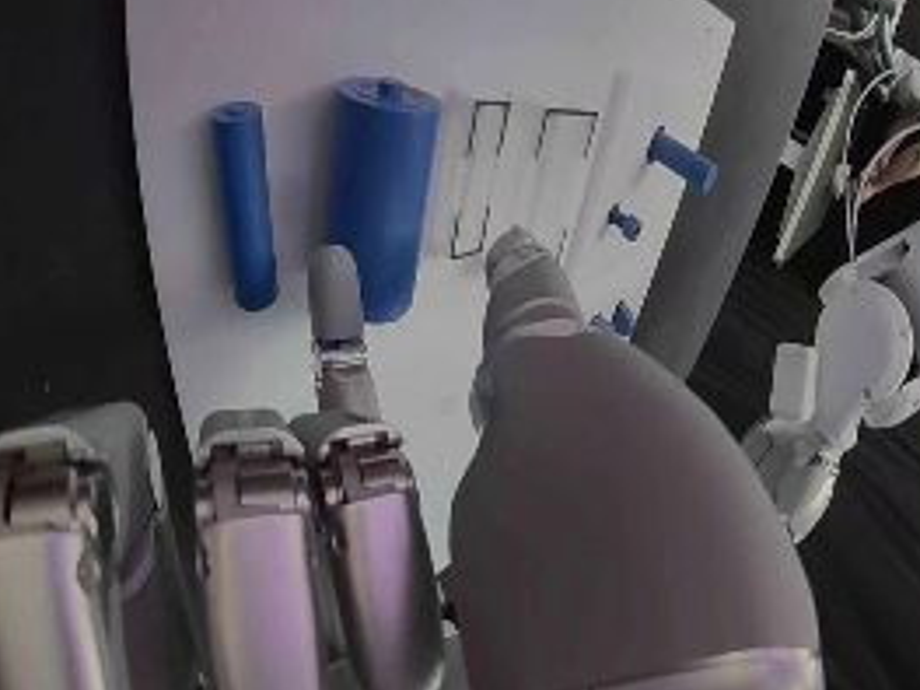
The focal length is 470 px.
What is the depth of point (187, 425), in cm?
16.0
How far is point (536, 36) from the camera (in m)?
0.182
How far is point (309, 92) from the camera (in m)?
0.133
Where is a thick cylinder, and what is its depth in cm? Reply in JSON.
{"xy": [383, 173], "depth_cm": 13.2}
